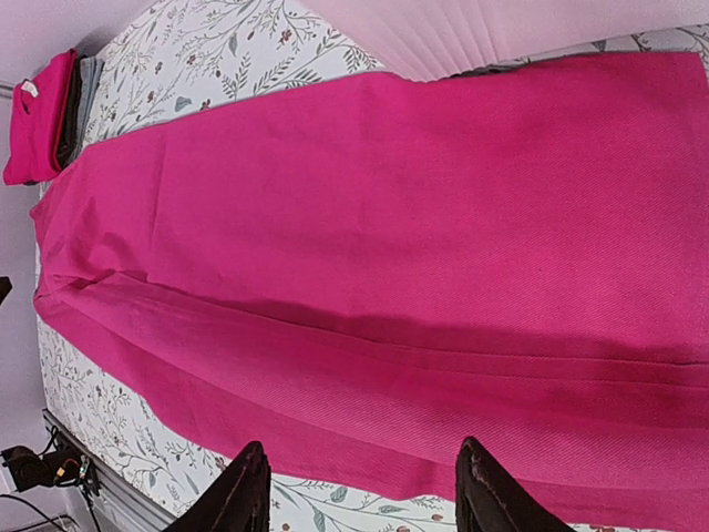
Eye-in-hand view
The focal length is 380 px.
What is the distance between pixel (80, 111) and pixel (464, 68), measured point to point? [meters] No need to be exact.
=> Roughly 0.60 m.
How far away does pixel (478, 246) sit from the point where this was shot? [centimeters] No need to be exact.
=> Roughly 21 cm.
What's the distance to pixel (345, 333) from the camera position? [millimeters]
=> Roughly 245 mm.
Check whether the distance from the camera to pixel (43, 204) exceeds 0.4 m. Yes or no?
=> Yes.
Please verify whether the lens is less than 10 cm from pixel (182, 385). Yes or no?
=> No.
